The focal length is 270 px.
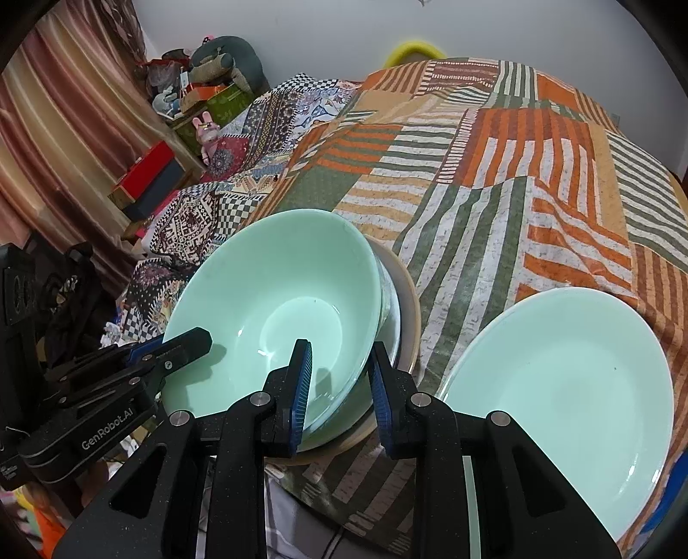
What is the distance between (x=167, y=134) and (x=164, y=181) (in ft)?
2.47

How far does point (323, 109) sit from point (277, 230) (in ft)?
2.23

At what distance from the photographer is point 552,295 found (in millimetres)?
123

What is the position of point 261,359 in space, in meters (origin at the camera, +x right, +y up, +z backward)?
(-0.050, -0.049, -0.167)

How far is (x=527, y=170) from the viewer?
174 mm

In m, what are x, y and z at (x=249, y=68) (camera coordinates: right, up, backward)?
(-0.505, 1.252, -1.082)

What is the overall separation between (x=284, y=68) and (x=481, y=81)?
1312 mm

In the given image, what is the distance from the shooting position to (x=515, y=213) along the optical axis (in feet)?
0.54

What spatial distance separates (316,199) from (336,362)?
19.9cm

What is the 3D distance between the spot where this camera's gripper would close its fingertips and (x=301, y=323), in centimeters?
4.8

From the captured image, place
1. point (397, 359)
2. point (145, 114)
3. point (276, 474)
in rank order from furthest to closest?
point (145, 114) → point (276, 474) → point (397, 359)

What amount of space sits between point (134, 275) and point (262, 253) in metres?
0.58

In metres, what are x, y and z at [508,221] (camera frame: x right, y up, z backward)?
(0.128, 0.048, -0.164)

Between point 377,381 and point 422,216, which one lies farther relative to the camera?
point 422,216

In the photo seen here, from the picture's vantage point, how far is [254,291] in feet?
0.60

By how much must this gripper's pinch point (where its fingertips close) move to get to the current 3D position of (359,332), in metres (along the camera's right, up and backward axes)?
(0.011, 0.012, -0.010)

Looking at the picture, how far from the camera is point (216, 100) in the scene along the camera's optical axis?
3.497ft

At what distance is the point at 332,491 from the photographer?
13.0 cm

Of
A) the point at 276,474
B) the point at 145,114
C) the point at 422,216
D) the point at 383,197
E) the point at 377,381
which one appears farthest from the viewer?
the point at 145,114

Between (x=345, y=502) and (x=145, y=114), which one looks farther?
(x=145, y=114)

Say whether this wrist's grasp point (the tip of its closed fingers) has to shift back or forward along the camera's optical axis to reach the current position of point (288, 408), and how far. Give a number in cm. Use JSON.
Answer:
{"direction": "back", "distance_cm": 5.4}

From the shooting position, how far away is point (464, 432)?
0.215 feet

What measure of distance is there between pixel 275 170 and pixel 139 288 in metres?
0.45

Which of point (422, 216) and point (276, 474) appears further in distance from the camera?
point (422, 216)

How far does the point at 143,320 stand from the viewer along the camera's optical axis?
484 millimetres

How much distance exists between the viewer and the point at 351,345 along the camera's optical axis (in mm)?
141

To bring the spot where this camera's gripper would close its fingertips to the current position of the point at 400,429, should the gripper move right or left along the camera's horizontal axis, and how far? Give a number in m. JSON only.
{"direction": "right", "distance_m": 0.018}
